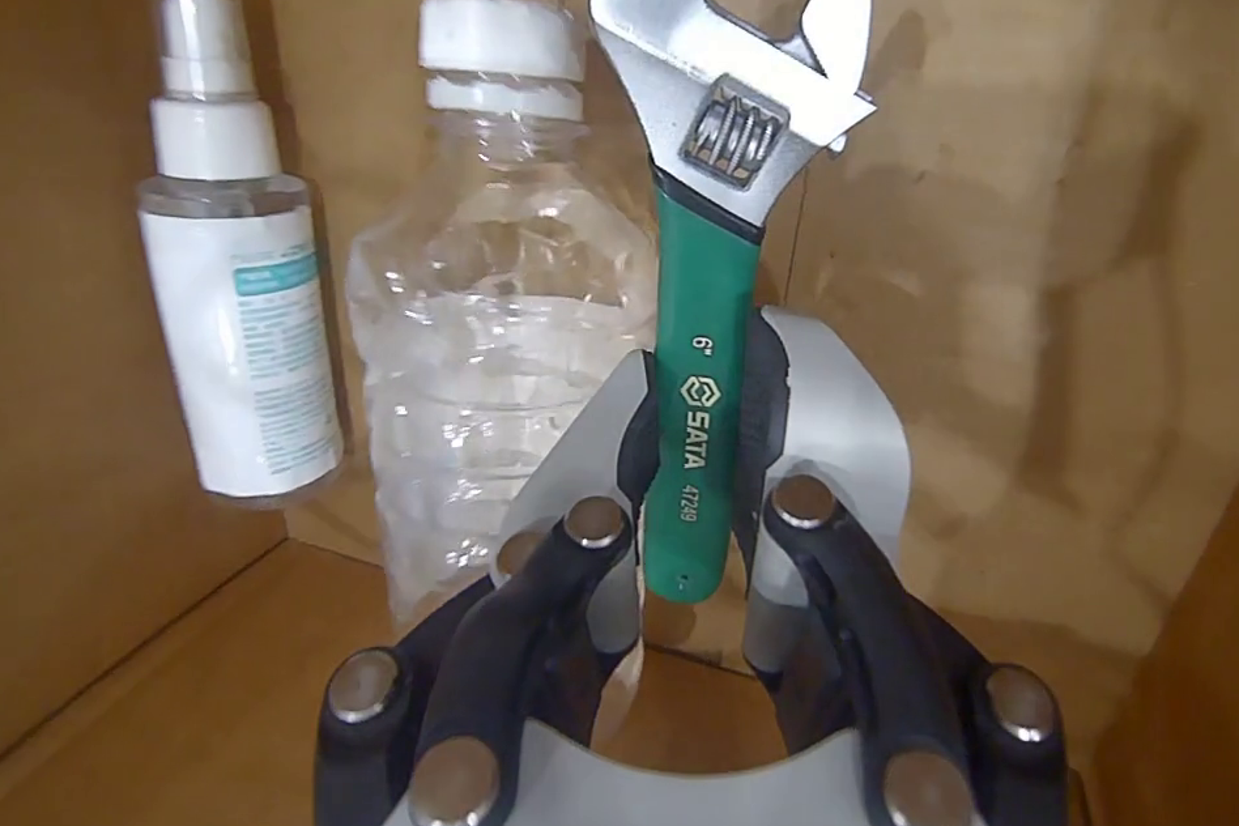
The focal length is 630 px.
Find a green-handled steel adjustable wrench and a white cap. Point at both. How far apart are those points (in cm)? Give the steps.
Green-handled steel adjustable wrench: at (732, 105), depth ≈ 9.8 cm
White cap: at (523, 47), depth ≈ 12.4 cm
Offset across the image ≈ 4.7 cm
Depth offset = 12.4 - 9.8 = 2.6 cm
Distance = √(offset across the image² + depth offset²) = √(4.7² + 2.6²) = 5.4 cm
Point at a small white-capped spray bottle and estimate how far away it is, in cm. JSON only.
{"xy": [226, 225], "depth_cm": 15.2}
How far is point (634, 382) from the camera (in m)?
0.114
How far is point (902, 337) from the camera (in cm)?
14.5
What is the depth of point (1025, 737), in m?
0.065
